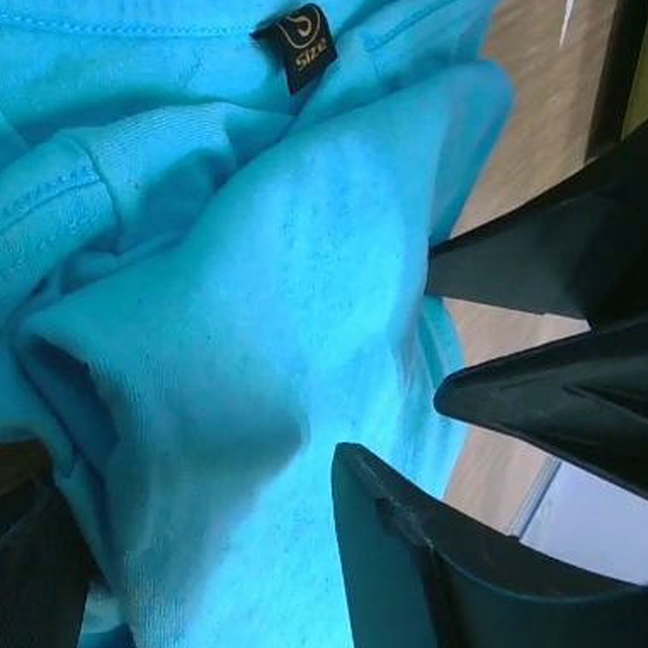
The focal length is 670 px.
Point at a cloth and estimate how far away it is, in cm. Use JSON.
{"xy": [12, 198], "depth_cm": 9.7}
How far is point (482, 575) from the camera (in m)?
0.072
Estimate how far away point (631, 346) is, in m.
0.177
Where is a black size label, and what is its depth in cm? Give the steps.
Location: (298, 36)
Opposite edges: (284, 17), (320, 73)
Apparent size = √((320 − 284)² + (73 − 17)²) = 67 px
True size ≈ 1.5 cm
Depth = focal length × true size ÷ apparent size = 670 × 1.5 ÷ 67 = 15.0 cm
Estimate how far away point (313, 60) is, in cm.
15.2
